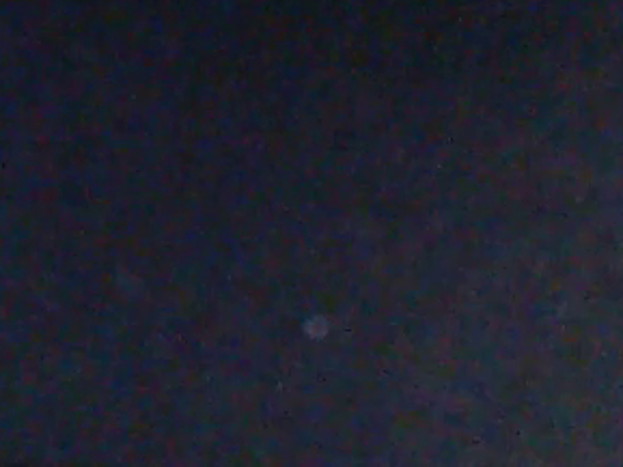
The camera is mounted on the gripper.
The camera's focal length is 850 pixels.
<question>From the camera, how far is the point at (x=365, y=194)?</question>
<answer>0.9 inches.</answer>
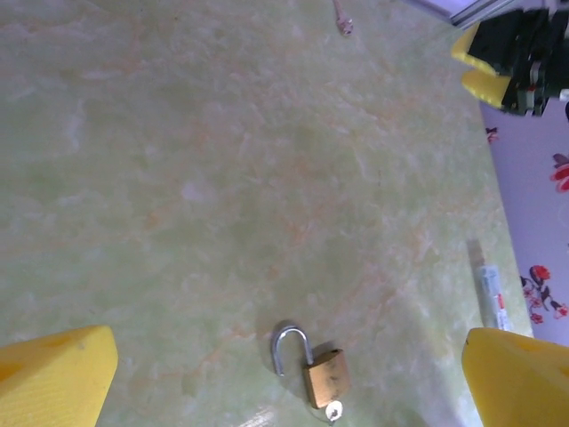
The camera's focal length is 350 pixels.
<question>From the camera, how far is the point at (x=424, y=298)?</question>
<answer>18.6 inches.</answer>
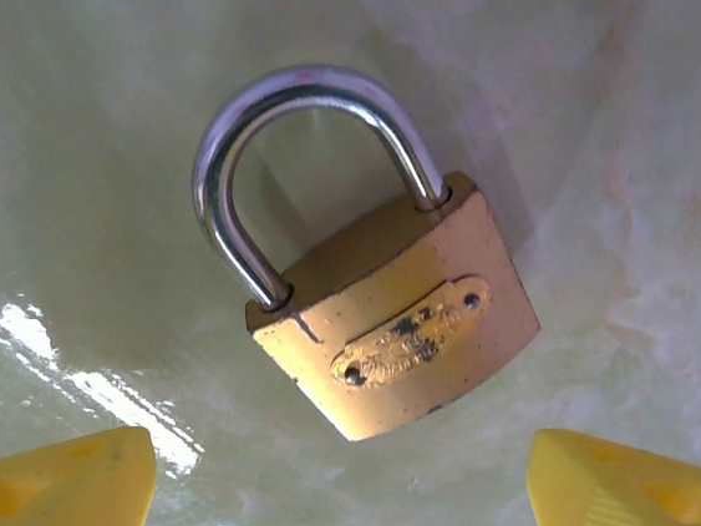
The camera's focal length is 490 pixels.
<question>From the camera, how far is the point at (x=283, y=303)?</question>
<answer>3.4 inches.</answer>
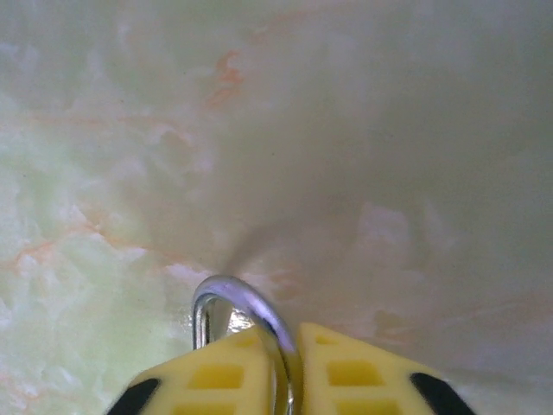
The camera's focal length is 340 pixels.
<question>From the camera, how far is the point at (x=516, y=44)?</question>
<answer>2.7 inches.</answer>
